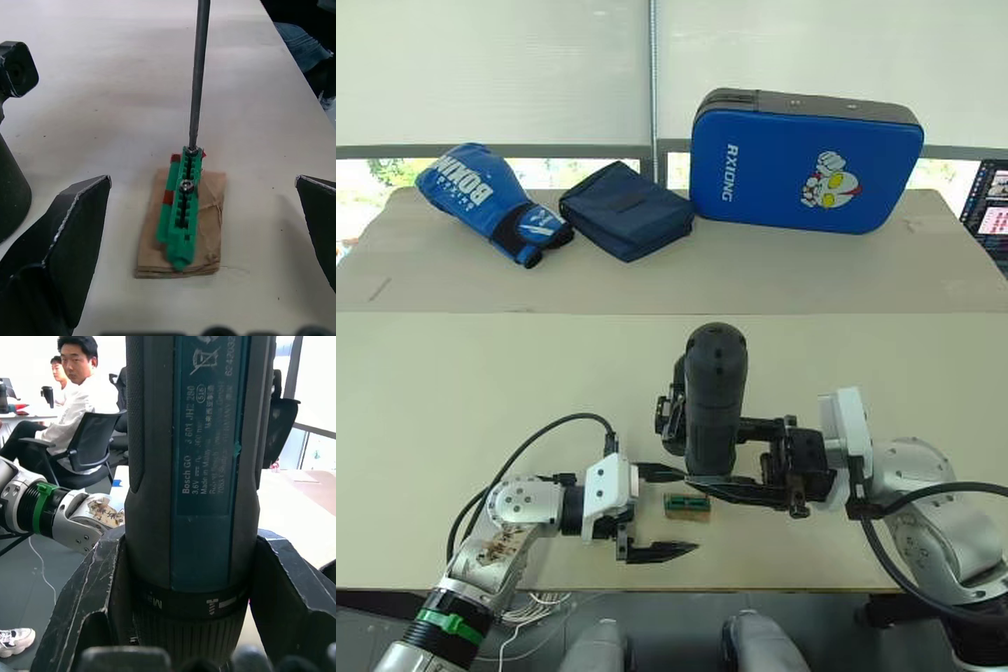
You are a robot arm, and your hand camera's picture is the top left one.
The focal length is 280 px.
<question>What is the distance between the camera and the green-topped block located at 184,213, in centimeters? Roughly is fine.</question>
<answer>It's roughly 10 cm from the lens.</answer>
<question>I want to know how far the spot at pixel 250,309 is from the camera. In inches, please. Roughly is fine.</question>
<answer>Approximately 3 in.</answer>
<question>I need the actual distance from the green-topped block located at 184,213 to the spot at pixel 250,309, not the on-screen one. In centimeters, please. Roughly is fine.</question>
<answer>That's roughly 4 cm.</answer>
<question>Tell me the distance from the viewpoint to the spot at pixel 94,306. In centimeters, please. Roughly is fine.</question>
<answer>Around 8 cm.</answer>
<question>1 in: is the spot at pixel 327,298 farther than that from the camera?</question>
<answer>yes</answer>
